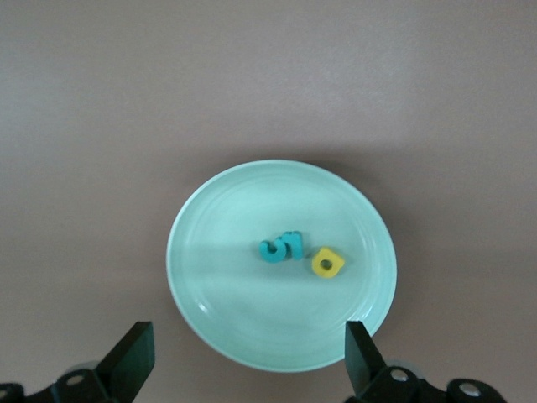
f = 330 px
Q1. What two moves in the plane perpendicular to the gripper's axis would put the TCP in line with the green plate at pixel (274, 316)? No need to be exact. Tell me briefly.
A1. It's 1 cm to the right and 6 cm down.

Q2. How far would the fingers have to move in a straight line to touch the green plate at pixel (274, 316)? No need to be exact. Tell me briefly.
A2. Distance from the fingertips to the green plate: 15 cm.

